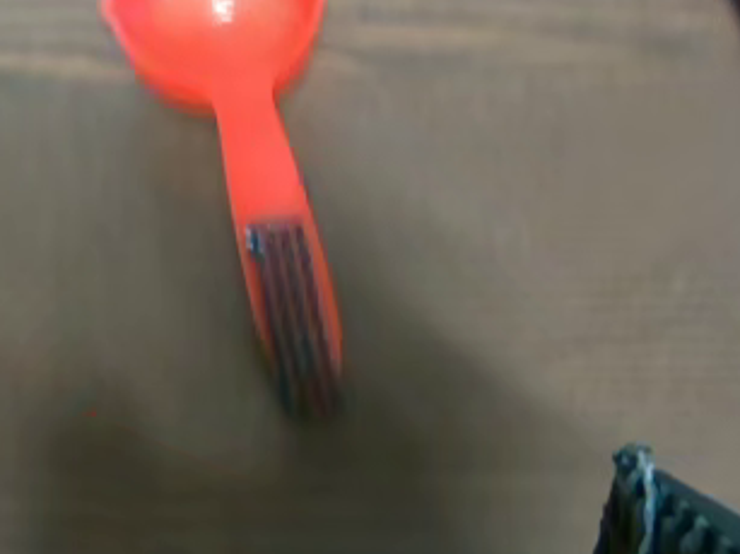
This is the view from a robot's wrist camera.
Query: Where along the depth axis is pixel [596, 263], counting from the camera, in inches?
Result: 8.9 inches
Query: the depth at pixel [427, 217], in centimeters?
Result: 22.8 centimeters
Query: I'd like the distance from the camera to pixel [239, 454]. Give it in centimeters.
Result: 19.1 centimeters
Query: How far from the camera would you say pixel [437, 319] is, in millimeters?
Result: 213 millimeters
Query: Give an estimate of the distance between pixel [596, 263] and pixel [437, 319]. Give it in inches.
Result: 1.9 inches
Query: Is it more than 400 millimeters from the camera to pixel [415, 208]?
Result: No
